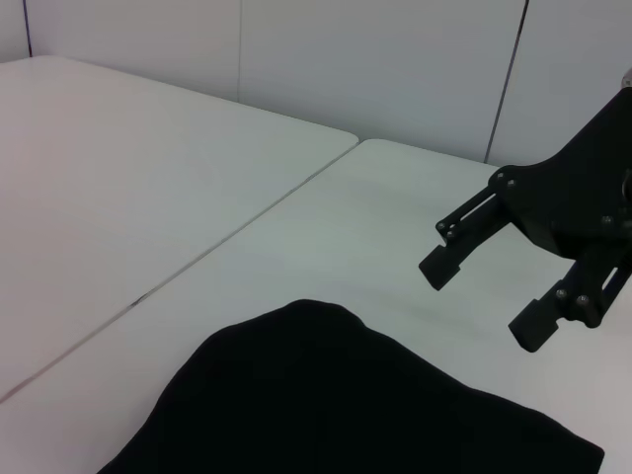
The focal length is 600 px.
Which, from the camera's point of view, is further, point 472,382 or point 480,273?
point 480,273

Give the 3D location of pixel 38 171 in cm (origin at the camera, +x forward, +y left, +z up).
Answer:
(61.6, 27.5, 7.0)

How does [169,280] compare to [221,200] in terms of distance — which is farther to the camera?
[221,200]

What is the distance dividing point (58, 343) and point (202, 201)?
230 mm

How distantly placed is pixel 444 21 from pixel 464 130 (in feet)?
0.45

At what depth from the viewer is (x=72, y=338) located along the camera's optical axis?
409 mm

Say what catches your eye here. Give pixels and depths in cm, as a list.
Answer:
- pale wall (375,59): 78.2 cm
- shirt (346,405): 37.5 cm

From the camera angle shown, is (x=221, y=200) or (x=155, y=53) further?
(x=155, y=53)

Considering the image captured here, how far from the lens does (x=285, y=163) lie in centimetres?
70.4

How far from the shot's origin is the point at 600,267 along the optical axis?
0.994 ft

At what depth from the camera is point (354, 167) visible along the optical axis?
71.9 cm

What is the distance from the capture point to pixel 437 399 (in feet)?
1.26

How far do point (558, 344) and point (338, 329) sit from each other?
169 mm

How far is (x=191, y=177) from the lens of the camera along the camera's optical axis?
644 millimetres

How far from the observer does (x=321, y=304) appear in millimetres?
463

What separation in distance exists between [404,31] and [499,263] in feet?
1.14

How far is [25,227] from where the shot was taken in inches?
20.53

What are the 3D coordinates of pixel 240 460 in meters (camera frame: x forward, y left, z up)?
(0.334, 0.038, -0.122)
